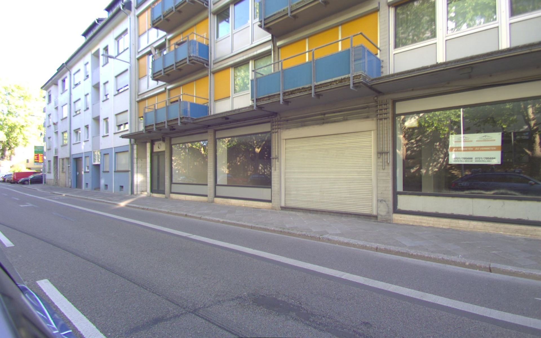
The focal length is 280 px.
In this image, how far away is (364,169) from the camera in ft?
27.5

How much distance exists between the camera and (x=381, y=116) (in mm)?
7931

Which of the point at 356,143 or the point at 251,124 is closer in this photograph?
the point at 356,143

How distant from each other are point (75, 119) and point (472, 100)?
32284 mm

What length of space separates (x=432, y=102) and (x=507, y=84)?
57.6 inches

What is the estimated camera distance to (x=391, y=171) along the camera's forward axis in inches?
306

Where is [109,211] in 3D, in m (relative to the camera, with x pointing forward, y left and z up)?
(12.21, 6.80, -1.83)

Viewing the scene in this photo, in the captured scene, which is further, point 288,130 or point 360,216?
point 288,130

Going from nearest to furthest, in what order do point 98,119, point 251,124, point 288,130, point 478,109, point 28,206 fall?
point 478,109, point 288,130, point 251,124, point 28,206, point 98,119

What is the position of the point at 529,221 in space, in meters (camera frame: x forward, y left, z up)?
(5.98, -5.61, -1.10)

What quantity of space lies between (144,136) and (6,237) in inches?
407

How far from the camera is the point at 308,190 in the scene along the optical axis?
9.70m

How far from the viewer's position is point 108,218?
9.92 m

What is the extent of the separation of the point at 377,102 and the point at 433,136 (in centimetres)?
515

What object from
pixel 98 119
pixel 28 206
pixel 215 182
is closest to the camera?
pixel 215 182

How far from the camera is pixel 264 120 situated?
11.0 metres

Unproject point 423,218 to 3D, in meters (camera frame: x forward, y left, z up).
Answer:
(7.30, -4.09, -1.27)

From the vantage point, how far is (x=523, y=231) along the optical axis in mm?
6029

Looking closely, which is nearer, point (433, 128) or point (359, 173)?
point (359, 173)

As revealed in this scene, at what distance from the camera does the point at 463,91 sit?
267 inches

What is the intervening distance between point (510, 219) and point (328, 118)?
17.2 feet

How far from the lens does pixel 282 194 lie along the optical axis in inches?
411

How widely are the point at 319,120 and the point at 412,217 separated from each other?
4.01 metres
